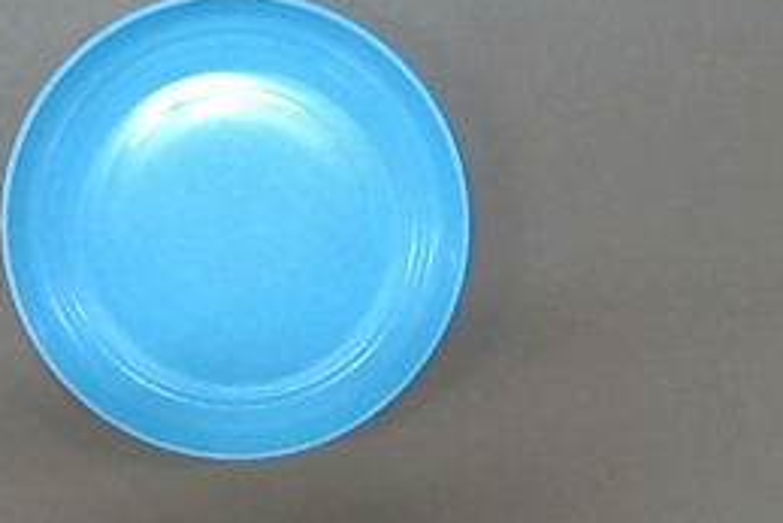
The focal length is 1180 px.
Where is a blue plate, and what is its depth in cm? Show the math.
Location: (240, 219)
Opposite edges: (4, 225), (467, 225)
Span in the image = 467 - 4 = 463 px
Real span ≈ 19.5 cm
Distance from the camera = focal length · real span / span in the image = 1180 · 19.5 / 463 = 49.7 cm
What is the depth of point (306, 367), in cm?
52.4
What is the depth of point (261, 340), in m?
0.521
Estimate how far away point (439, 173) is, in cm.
49.5
